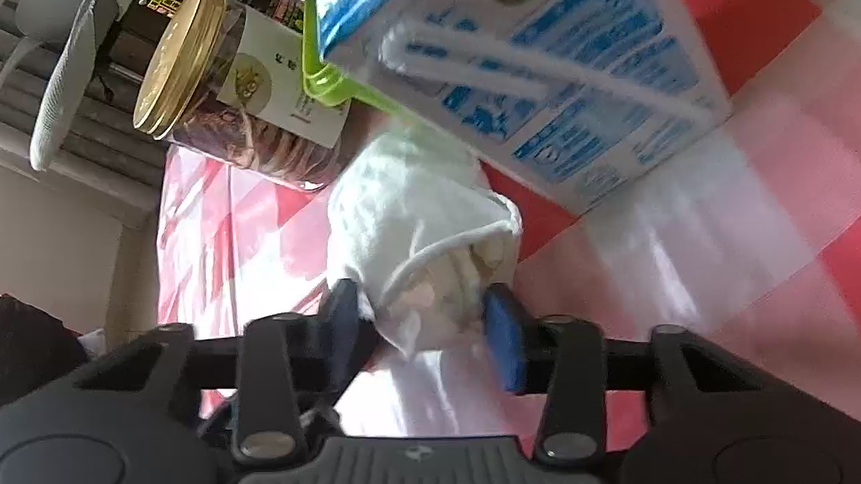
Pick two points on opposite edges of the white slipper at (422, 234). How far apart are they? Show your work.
Real size ≈ 5.1 cm
Edge pixels: (362, 294), (484, 174)
Size in the image = √((484 - 362)² + (294 - 174)²) = 171 px
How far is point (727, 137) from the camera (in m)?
0.134
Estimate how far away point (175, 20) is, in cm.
25.1
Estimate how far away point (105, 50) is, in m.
1.002
